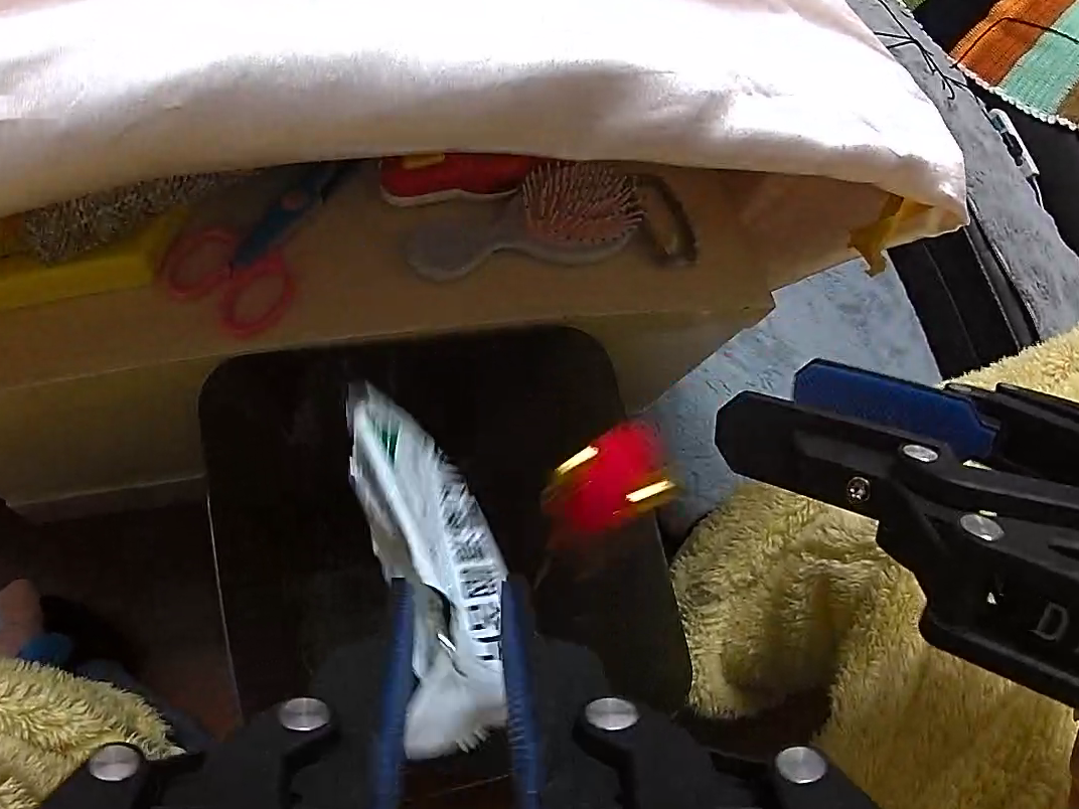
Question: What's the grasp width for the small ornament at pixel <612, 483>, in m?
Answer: 0.029 m

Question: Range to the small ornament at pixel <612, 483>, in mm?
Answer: 203 mm

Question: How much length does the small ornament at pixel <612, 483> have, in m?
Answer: 0.047 m

